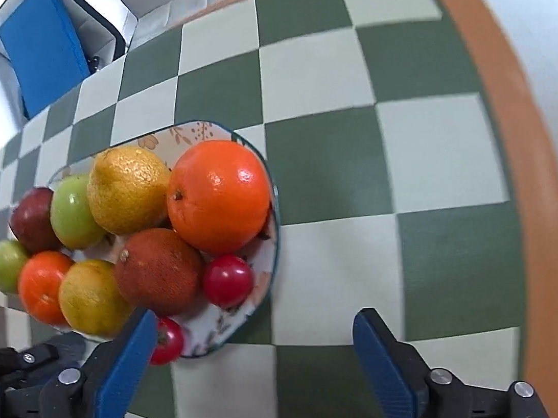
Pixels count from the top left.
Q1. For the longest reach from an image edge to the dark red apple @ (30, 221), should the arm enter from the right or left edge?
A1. right

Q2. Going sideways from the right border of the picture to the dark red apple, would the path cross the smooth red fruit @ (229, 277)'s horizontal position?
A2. yes

